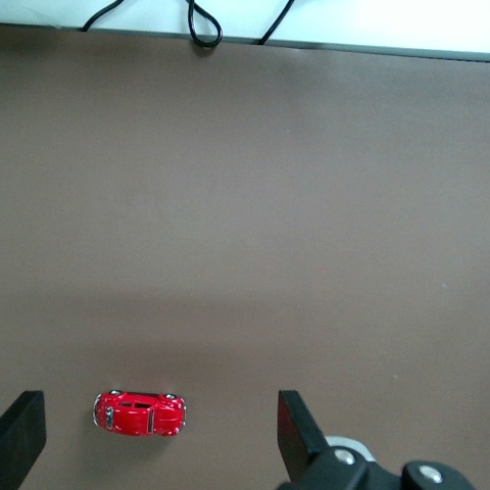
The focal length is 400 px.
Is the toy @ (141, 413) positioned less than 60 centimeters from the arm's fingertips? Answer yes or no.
yes
